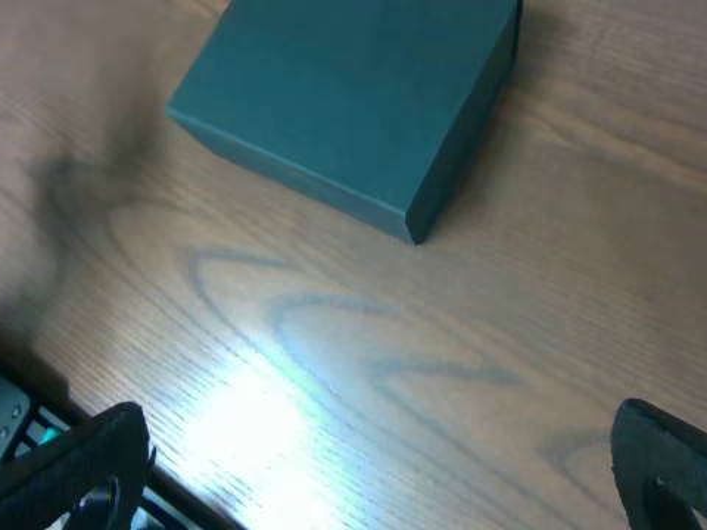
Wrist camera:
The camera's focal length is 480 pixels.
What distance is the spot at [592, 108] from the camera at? Estimated at 36.6 centimetres.
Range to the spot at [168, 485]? Roughly 39.6 centimetres.
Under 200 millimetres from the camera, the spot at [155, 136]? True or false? false
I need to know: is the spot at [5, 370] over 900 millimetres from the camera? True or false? false
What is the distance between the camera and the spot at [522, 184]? The camera is 36.8 centimetres from the spot at [522, 184].
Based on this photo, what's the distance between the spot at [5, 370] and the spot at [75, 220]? Close to 14.9 centimetres.
